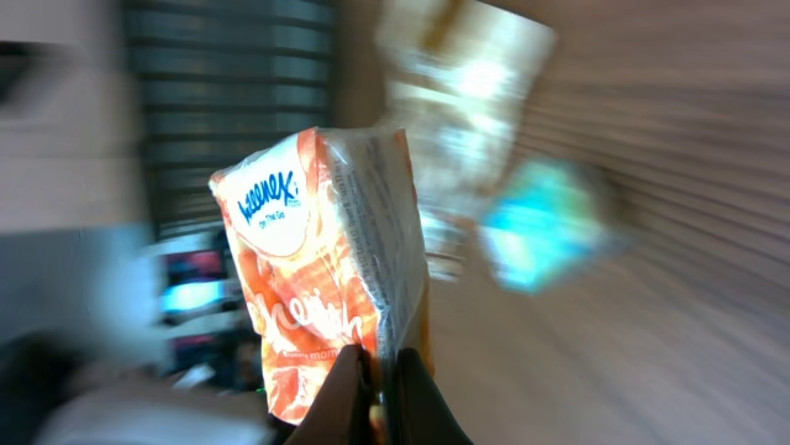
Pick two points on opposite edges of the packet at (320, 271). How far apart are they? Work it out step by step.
Physical size ≈ 5.3 cm
Endpoints: (243, 292), (422, 244)
Size in the image = √((422 - 243)² + (292 - 244)²) = 185 px
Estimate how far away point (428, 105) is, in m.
0.29
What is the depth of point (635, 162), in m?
0.19
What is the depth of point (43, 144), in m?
0.69
